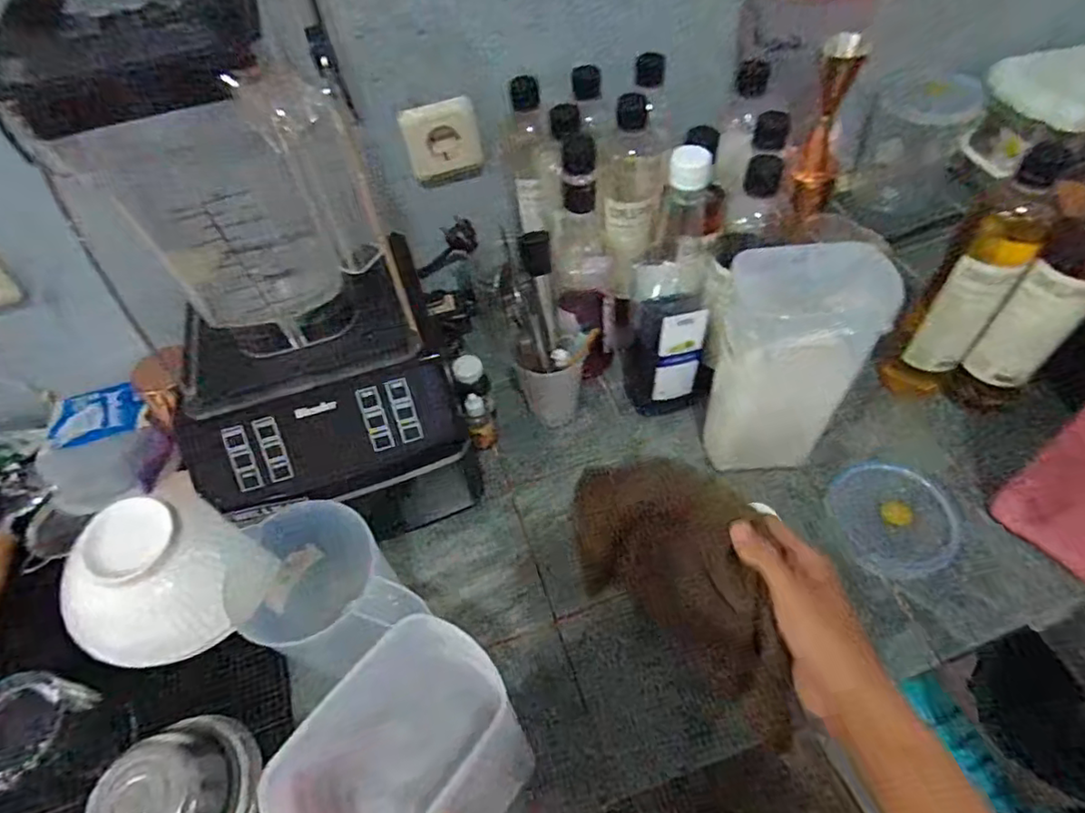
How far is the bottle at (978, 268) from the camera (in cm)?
57.3
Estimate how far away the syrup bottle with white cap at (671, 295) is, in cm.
57.7
